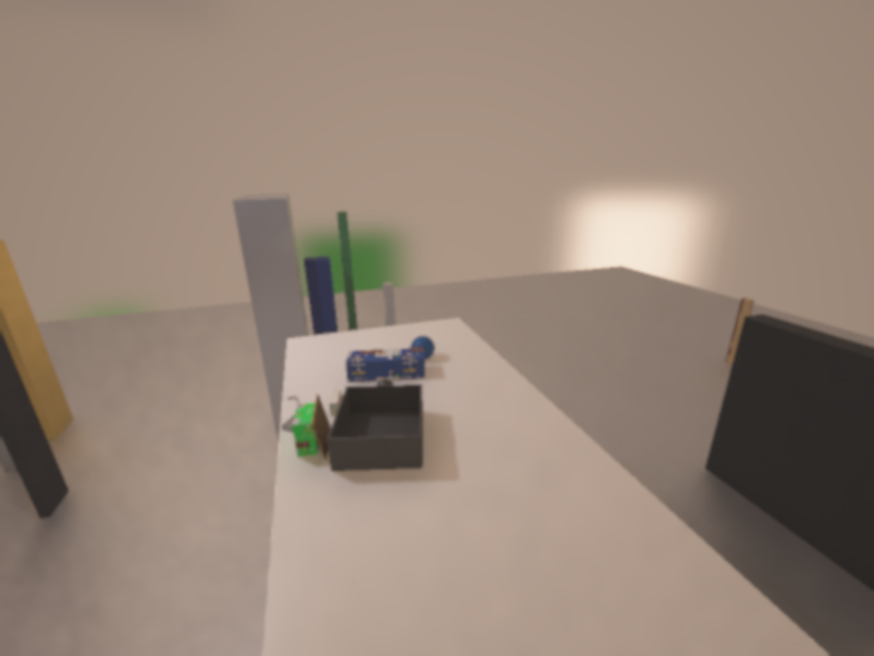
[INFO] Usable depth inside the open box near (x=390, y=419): 6.2 centimetres
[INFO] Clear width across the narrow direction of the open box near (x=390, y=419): 15.0 centimetres
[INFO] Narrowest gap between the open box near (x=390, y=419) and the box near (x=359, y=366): 14.1 centimetres
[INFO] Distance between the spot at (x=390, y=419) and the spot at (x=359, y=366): 19.7 centimetres
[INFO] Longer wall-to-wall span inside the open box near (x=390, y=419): 17.2 centimetres
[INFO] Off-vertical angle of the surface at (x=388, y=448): 0°
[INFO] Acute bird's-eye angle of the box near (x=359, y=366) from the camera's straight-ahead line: 86°
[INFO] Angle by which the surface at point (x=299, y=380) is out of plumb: 90°
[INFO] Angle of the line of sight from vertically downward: 69°
